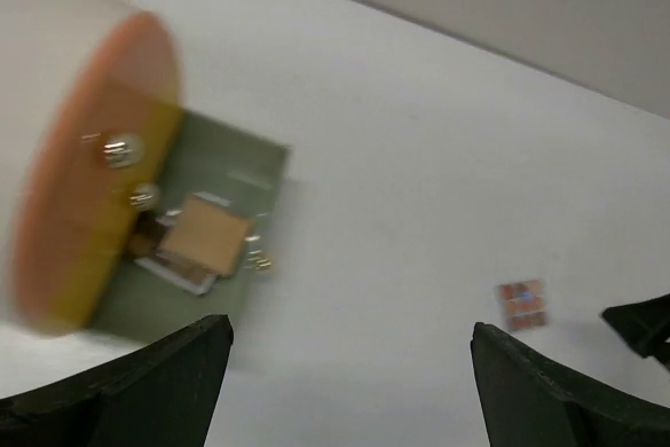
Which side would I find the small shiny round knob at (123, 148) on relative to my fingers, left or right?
Left!
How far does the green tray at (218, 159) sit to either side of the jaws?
Around 0.140 m left.
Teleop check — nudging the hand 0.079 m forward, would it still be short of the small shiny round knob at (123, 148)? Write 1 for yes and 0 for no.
1
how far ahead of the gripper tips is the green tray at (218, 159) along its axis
That'd be 0.282 m.
